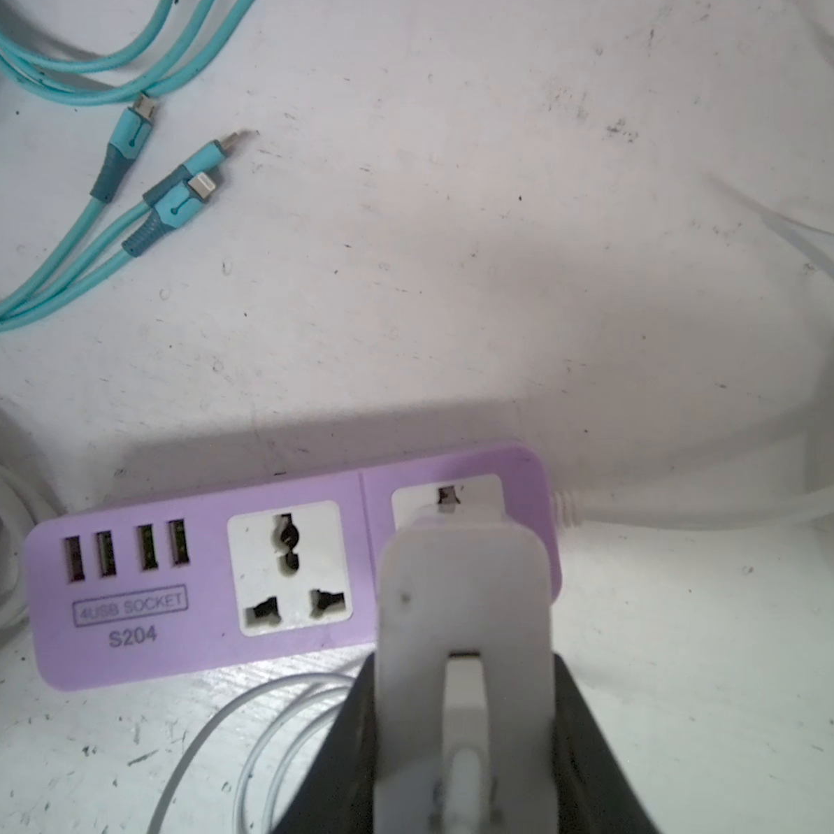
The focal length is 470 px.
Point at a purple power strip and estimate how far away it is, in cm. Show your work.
Pixel: (128, 614)
Edge pixels: (277, 479), (305, 651)
Size in the image = √((305 - 277)² + (651 - 479)²) = 174 px
Physical size ≈ 5.0 cm
Depth = focal length × physical size / size in the image = 470 × 5.0 / 174 = 13.5 cm
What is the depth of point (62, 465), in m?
0.170
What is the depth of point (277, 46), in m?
0.174
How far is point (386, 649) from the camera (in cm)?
7.6
